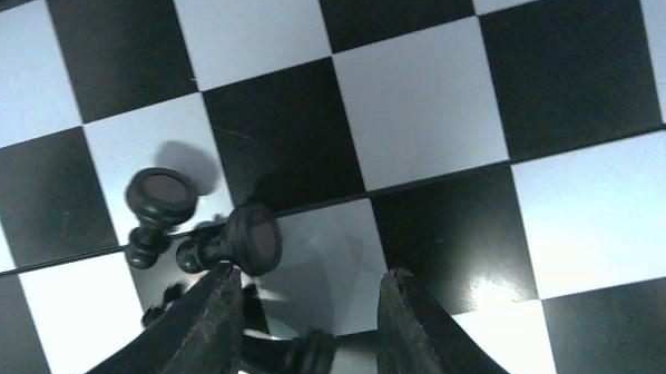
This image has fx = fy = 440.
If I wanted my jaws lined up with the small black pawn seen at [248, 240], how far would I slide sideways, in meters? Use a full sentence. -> Taken left-right from the claw, the small black pawn seen at [248, 240] is located 0.014 meters to the left.
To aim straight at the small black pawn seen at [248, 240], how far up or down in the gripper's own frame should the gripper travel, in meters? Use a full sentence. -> The up/down offset of the small black pawn seen at [248, 240] from the tool axis, in the gripper's own frame, is 0.012 meters up.
